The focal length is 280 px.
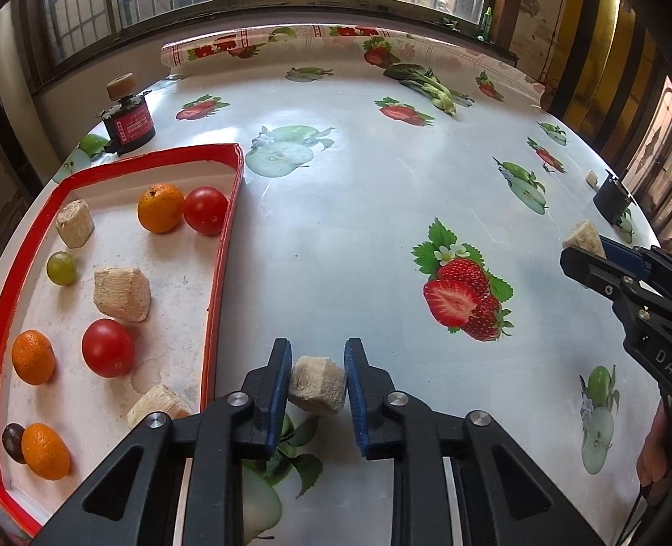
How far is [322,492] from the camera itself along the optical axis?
97 mm

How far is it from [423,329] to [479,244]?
90mm

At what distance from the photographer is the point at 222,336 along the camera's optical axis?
0.134 m

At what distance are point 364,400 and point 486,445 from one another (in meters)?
0.041

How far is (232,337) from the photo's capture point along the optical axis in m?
0.135

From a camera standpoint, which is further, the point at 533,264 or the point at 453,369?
the point at 533,264

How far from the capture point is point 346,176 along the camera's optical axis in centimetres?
21.4

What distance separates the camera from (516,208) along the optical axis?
0.222 m

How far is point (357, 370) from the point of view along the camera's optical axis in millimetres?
96

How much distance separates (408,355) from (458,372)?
3.2 centimetres

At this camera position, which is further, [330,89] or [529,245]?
[330,89]

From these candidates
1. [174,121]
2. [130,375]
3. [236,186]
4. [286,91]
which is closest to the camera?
[130,375]

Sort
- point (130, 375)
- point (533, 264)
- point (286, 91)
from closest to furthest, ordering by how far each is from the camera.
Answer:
point (130, 375) < point (533, 264) < point (286, 91)

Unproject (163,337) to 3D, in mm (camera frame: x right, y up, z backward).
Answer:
(-94, -36, -127)

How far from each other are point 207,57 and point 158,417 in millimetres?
559

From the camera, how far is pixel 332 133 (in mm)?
253

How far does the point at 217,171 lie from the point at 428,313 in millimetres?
187

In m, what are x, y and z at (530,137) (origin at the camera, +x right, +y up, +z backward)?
(0.347, 0.236, -0.352)

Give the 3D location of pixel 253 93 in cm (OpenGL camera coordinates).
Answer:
(-10.9, 25.1, -31.1)

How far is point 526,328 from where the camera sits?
0.154 metres

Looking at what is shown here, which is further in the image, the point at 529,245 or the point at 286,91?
the point at 286,91

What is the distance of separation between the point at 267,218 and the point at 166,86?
42.5 cm

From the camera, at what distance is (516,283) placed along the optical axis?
0.173 meters
